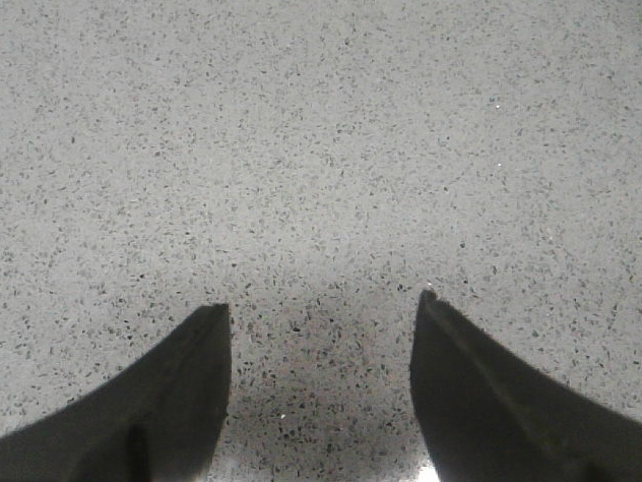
From the camera's viewpoint, the farther of the spot at 585,429 and the spot at 94,57 is the spot at 94,57.
The spot at 188,174 sits 27.4 cm from the camera.
Of the spot at 221,288 and the spot at 31,31, the lower depth value goes to the spot at 221,288.
In this image, the depth of the spot at 12,22 is roughly 30.7 cm.
From the spot at 212,157 to the spot at 12,22 it is 16.1 cm.
The distance separating the spot at 221,288 and the spot at 94,57 is roughly 16.6 cm.
The distance of the spot at 585,429 from the spot at 188,174 is about 24.1 cm.
